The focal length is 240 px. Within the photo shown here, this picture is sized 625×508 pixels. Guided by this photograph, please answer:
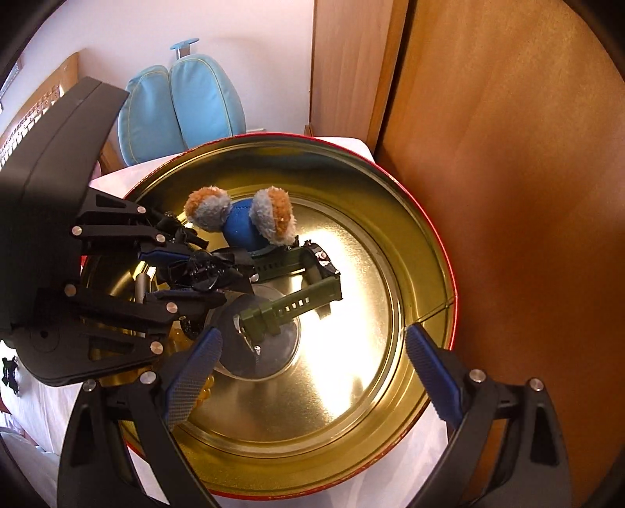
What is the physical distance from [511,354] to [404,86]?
1.062 feet

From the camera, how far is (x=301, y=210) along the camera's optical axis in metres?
0.250

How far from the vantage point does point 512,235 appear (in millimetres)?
131

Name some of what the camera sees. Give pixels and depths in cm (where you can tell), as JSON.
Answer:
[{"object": "green watch", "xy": [288, 304], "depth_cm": 15.5}, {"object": "white tablecloth", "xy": [49, 409]}, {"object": "tin", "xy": [433, 235], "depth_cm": 14.5}, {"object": "blue chair", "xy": [188, 101], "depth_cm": 52.6}, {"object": "clip", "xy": [207, 269], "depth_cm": 15.0}]

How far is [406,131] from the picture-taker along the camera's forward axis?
0.267 metres

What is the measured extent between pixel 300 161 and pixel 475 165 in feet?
0.525

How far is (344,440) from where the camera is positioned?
135mm

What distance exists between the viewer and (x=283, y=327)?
6.43 inches

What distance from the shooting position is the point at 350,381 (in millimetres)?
172

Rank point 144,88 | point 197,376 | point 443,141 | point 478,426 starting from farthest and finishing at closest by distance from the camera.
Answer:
point 144,88, point 443,141, point 197,376, point 478,426

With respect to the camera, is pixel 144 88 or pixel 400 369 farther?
pixel 144 88

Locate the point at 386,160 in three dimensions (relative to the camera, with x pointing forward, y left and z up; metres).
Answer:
(0.344, -0.114, 0.159)

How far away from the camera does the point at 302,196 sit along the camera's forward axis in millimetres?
245

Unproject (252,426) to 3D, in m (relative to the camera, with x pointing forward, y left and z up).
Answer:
(0.151, 0.050, -0.131)

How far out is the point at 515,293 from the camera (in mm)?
130

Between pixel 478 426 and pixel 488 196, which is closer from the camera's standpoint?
pixel 478 426

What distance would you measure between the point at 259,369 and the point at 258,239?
0.097 m

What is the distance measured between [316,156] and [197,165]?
0.114 m
